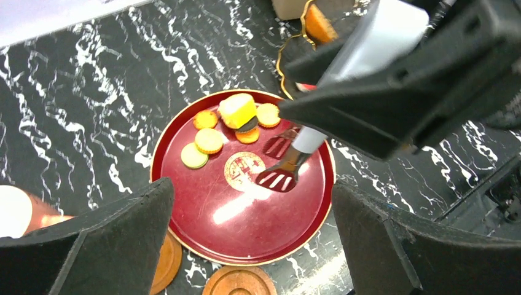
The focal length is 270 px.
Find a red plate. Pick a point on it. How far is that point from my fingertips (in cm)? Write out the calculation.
Where the fingertips would meet: pixel (251, 181), depth ≈ 14.9 cm
Red plate: pixel (243, 224), depth ≈ 42.1 cm
Ahead = object depth - fingertip depth = 42.1 - 14.9 = 27.2 cm
Right of the fingertips ≈ -1.7 cm
Down from the fingertips ≈ 10.0 cm
Straight-line distance = √(ahead² + right² + down²) = √(27.2² + (-1.7)² + 10.0²) = 29.0 cm
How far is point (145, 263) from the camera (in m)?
0.11
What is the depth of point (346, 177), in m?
0.47
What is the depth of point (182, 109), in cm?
49.6
